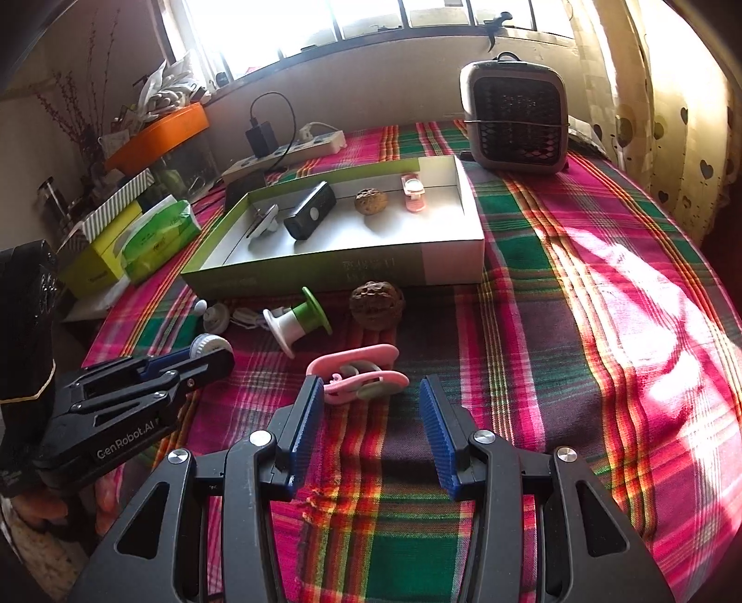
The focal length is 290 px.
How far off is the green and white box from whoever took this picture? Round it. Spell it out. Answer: Six inches.
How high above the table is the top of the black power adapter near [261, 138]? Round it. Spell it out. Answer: Three inches.
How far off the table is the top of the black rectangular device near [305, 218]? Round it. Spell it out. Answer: One inch.
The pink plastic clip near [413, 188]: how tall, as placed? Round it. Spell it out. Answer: One inch.
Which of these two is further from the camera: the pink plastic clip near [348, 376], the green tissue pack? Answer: The green tissue pack.
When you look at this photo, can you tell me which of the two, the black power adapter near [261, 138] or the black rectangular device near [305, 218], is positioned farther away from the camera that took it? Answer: The black power adapter.
